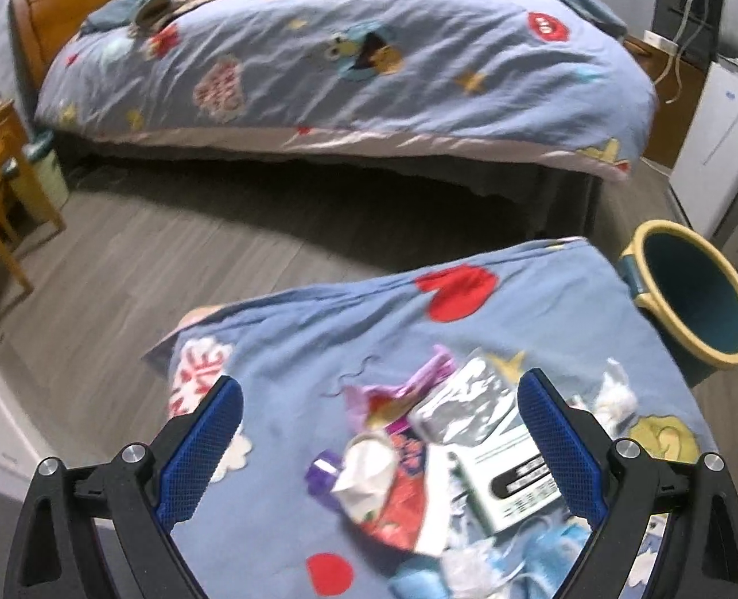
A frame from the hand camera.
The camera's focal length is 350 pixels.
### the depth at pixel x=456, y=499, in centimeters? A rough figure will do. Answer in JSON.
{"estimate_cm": 24}

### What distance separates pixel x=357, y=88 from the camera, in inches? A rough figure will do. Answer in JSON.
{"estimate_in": 21}

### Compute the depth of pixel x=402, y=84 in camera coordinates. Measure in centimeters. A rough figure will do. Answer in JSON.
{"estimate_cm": 50}

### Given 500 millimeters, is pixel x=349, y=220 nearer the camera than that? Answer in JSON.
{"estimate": false}

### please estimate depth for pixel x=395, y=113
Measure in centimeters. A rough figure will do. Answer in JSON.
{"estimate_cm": 53}

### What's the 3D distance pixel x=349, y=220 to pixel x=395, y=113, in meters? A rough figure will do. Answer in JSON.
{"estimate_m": 0.31}

